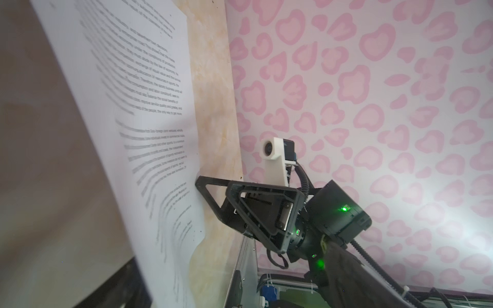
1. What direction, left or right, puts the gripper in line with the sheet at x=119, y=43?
Pretty sure it's left.
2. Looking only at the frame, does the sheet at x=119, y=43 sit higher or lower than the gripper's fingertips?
The sheet at x=119, y=43 is higher in the frame.
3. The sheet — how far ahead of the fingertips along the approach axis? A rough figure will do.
0.10 meters ahead.
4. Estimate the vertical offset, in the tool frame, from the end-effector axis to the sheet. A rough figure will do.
Should be 0.10 meters up.
